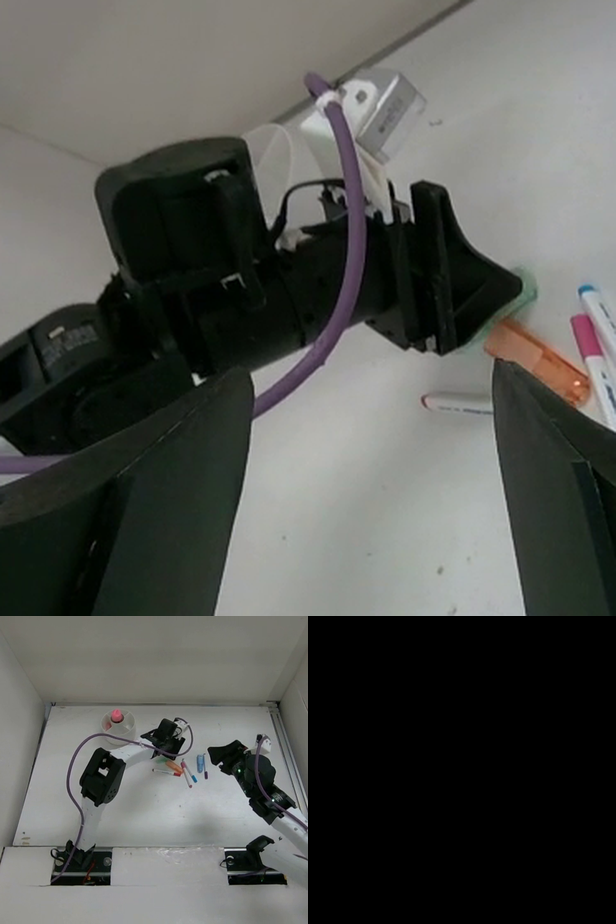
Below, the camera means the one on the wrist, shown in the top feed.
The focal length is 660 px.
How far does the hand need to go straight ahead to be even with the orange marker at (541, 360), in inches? About 6.1 inches.
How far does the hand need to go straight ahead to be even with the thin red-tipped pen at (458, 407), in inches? About 6.0 inches.
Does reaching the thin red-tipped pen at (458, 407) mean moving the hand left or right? It's right for the thin red-tipped pen at (458, 407).
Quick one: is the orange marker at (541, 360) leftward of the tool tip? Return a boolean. false
